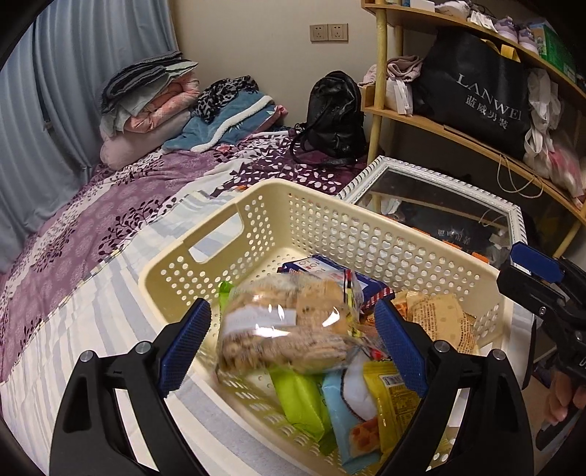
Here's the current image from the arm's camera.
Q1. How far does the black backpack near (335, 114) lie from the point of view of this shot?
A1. Close to 62.3 cm.

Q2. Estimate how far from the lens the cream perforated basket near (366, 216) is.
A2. About 20.3 cm.

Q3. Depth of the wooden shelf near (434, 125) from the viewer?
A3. About 43.9 cm.

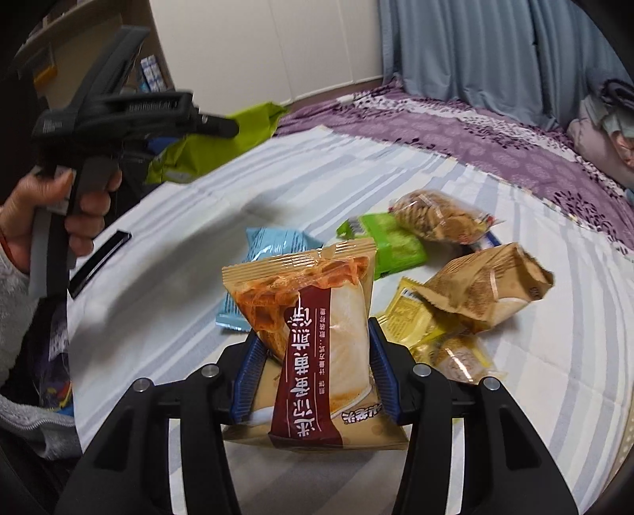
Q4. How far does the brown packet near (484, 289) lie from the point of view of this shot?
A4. Close to 13.0 cm.

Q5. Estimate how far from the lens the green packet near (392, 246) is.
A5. About 21.2 cm.

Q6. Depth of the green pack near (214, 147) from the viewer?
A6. About 17.7 cm.

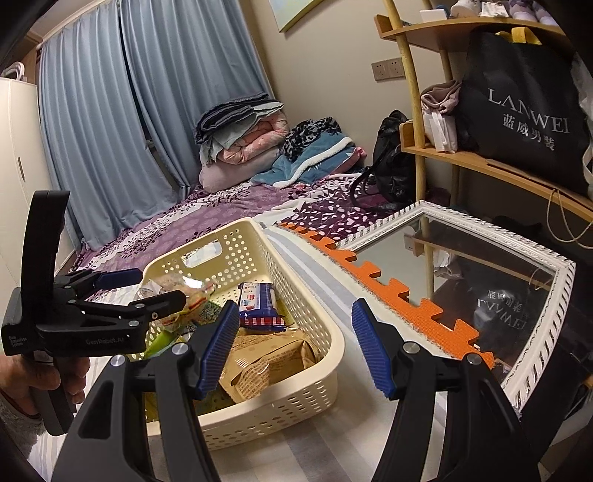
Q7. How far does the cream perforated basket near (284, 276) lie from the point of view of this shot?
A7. Close to 21.7 cm.

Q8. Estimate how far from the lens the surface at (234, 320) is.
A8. About 10.7 cm.

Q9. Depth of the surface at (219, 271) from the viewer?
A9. About 35.8 cm.

